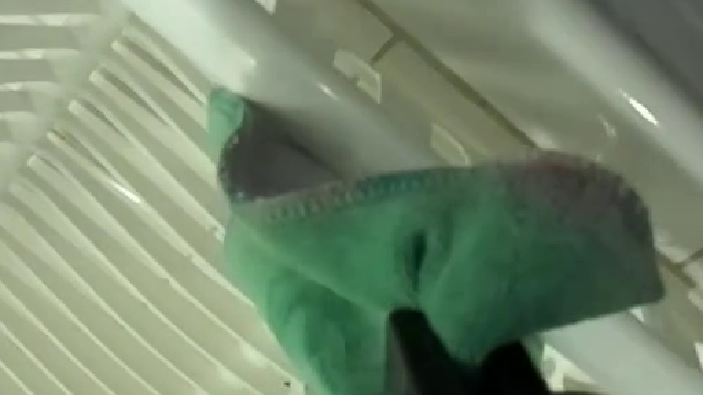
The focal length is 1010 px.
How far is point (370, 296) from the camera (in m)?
0.177
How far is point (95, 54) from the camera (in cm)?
33.2
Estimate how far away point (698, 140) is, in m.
0.334
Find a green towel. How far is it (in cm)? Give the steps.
Pixel: (503, 248)
Opposite edges: (224, 239), (612, 312)
Span in the image = √((612 − 224)² + (312 − 239)²) = 395 px
True span ≈ 6.9 cm
Depth = focal length × true span ÷ span in the image = 1010 × 6.9 ÷ 395 = 17.6 cm
